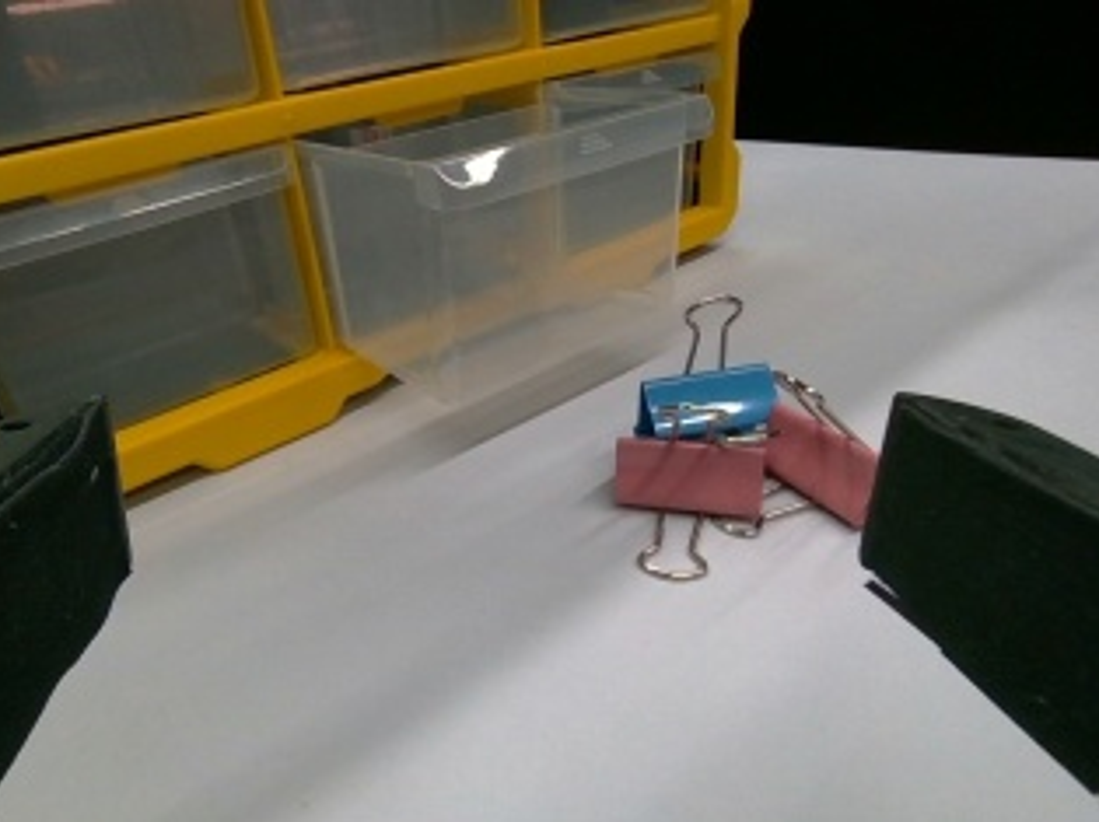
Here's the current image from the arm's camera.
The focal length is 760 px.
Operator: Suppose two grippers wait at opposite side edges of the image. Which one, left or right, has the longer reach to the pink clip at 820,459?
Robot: Left
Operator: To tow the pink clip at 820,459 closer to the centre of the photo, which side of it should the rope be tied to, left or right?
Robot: Left
